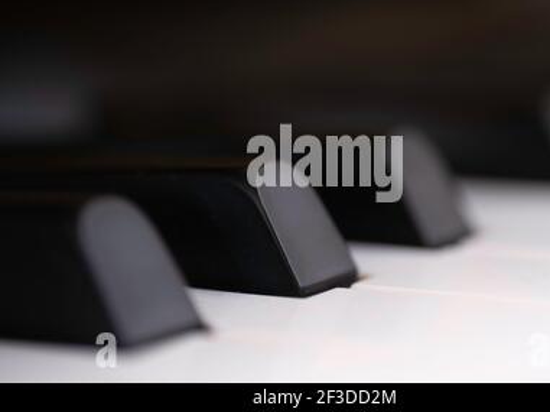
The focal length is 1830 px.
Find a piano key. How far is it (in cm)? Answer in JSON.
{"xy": [361, 203], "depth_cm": 21.4}
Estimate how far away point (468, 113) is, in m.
0.282
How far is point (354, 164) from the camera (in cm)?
21.8
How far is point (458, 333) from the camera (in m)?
0.175
